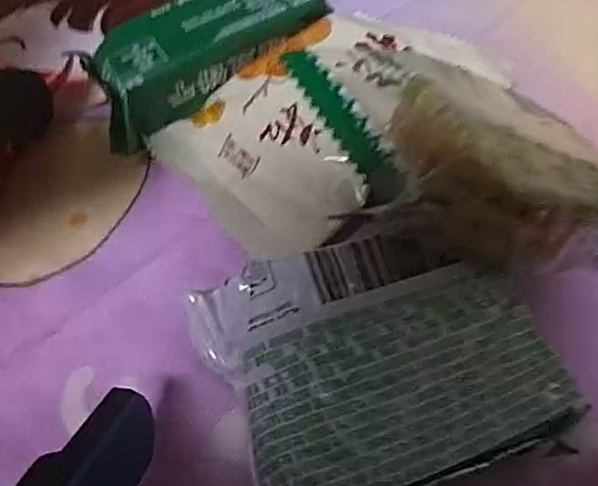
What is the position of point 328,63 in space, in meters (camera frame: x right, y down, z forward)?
(0.007, -0.049, 0.150)

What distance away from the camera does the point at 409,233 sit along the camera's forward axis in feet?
0.366

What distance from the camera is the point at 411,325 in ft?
0.337

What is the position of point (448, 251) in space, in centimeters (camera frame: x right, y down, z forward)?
(3.0, 0.2, 11.0)

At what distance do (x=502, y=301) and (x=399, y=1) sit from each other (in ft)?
0.413

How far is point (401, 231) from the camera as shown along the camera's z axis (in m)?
0.112

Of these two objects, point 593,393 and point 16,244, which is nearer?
point 593,393

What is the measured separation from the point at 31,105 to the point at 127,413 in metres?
0.085

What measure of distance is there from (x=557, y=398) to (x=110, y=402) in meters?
0.084

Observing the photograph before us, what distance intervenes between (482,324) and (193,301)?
0.206ft

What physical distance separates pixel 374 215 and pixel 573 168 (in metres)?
0.043

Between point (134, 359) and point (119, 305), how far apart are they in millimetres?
15

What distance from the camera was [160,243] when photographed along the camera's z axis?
0.486ft

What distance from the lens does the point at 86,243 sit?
0.499ft

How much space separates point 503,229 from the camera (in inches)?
3.99

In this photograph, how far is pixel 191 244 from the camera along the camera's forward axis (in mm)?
147

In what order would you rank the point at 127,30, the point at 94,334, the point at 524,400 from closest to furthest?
the point at 524,400, the point at 94,334, the point at 127,30

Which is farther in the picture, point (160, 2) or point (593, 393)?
point (160, 2)

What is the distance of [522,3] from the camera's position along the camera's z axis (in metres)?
0.176

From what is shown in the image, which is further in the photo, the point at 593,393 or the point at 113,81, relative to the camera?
the point at 113,81

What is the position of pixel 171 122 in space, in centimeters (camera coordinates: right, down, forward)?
(-3.7, -3.4, 15.7)

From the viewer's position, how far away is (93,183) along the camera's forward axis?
0.161m

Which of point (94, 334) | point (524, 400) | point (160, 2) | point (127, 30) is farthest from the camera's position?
point (160, 2)
